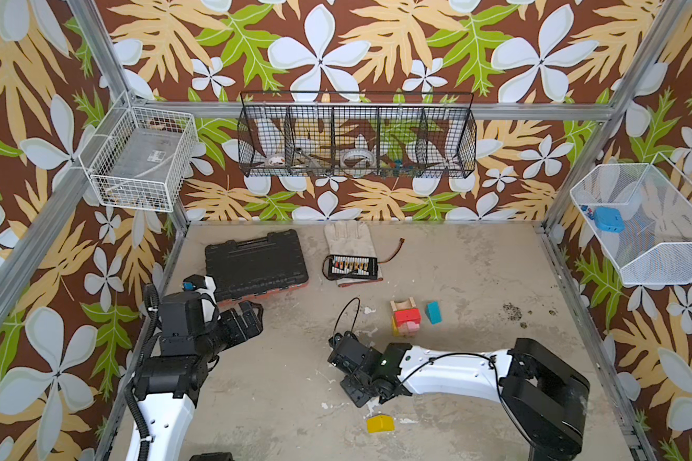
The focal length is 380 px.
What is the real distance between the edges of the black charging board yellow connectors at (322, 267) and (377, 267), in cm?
15.7
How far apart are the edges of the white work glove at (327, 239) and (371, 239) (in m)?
0.134
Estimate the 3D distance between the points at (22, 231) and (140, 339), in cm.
46.4
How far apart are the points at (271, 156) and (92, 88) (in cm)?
40.4
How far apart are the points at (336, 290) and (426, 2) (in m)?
0.696
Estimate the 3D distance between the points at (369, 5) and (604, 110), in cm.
63.9
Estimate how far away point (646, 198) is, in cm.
86.1
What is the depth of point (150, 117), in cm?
92.8
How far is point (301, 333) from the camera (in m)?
0.987
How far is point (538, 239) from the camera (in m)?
1.209
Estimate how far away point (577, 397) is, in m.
0.491
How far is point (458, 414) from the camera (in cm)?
86.1
